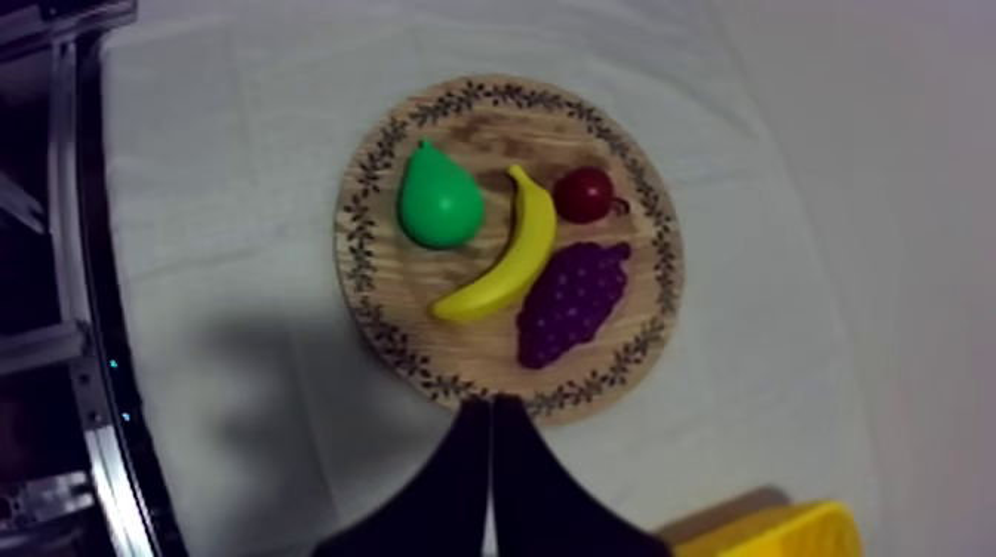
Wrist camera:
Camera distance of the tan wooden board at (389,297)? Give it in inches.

16.7 in.

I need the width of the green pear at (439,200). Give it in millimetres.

70 mm.

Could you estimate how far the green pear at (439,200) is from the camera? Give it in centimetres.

41.3 cm.

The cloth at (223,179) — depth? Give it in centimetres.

40.4 cm.

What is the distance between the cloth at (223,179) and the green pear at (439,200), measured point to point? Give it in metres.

0.174 m.

